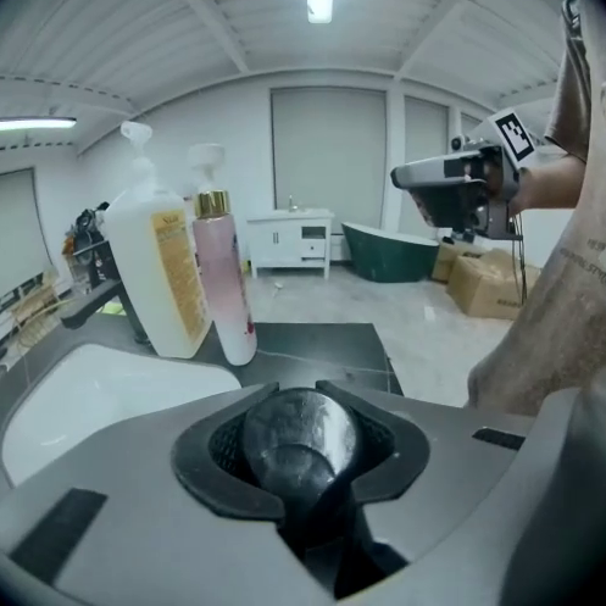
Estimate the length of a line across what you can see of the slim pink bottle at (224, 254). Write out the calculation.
Physical size ~ 4.4 cm
Edges: (197, 259), (239, 252)
Apparent size = sqrt((239 - 197)**2 + (259 - 252)**2) = 43 px
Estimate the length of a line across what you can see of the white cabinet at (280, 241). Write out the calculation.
Physical size ~ 106.7 cm
Edges: (245, 241), (330, 243)
Apparent size = sqrt((330 - 245)**2 + (243 - 241)**2) = 85 px
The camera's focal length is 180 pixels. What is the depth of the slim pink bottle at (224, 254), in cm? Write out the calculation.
Depth = focal length * physical size / apparent size = 180 * 4.4 / 43 = 18.4 cm
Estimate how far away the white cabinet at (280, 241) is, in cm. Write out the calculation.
Depth = focal length * physical size / apparent size = 180 * 106.7 / 85 = 226.0 cm
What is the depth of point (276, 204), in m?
2.546
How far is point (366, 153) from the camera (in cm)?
213.7
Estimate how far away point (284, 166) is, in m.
2.294
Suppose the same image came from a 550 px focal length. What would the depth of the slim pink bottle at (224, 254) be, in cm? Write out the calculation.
Depth = focal length * physical size / apparent size = 550 * 4.4 / 43 = 56.3 cm
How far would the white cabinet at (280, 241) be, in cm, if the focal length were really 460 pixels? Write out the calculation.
Depth = focal length * physical size / apparent size = 460 * 106.7 / 85 = 577.4 cm
